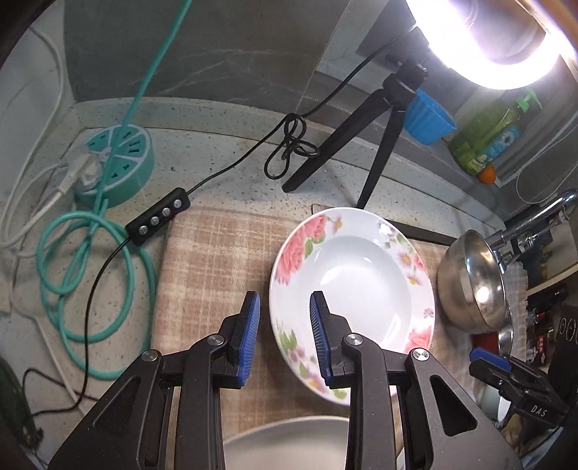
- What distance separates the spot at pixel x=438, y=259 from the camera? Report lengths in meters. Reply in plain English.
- Along the camera's viewing axis, the spot at pixel x=438, y=259 is 0.274 meters out.
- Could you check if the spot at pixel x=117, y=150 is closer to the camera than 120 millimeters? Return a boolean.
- false
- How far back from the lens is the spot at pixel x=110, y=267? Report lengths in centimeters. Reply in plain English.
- The camera is separated from the spot at pixel x=110, y=267 by 16.5 centimeters.
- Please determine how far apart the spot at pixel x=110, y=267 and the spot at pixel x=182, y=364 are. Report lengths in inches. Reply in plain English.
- The segment joining the spot at pixel x=110, y=267 and the spot at pixel x=182, y=364 has a length of 6.6 inches.
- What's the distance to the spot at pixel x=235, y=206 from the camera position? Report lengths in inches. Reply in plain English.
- The spot at pixel x=235, y=206 sits 9.3 inches from the camera.
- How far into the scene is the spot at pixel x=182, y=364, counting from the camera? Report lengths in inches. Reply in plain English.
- The estimated depth of the spot at pixel x=182, y=364 from the camera is 2.6 inches.
